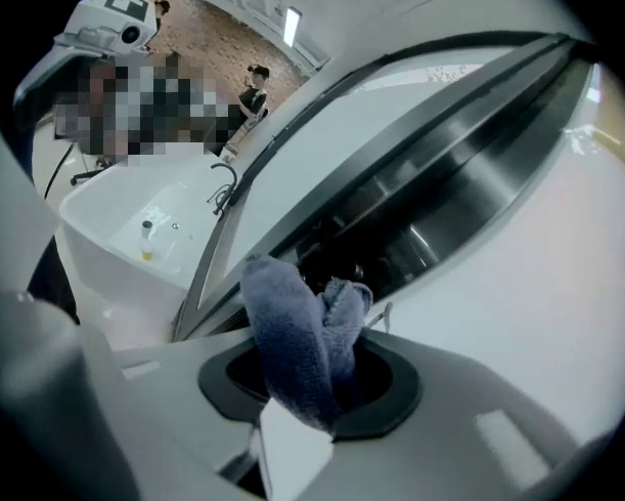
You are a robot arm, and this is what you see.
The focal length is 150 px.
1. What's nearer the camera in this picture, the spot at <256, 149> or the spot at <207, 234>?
Between the spot at <256, 149> and the spot at <207, 234>, the one that comes first in depth is the spot at <207, 234>.
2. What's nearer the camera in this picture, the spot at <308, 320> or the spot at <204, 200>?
Between the spot at <308, 320> and the spot at <204, 200>, the one that comes first in depth is the spot at <308, 320>.
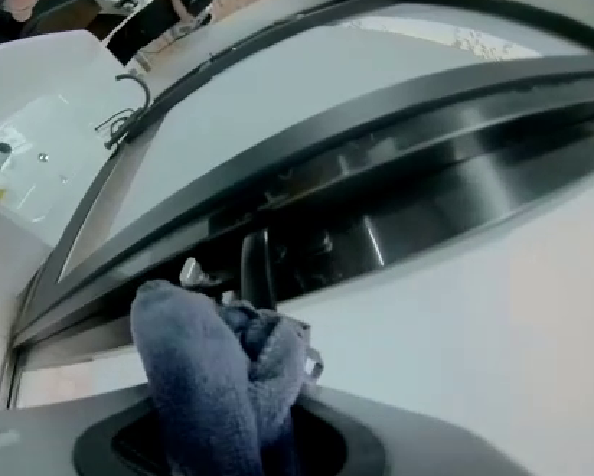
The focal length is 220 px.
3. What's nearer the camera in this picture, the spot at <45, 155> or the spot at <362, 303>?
Between the spot at <45, 155> and the spot at <362, 303>, the one that comes first in depth is the spot at <362, 303>.
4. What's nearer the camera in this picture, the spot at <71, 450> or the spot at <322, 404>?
Between the spot at <71, 450> and the spot at <322, 404>, the one that comes first in depth is the spot at <71, 450>.
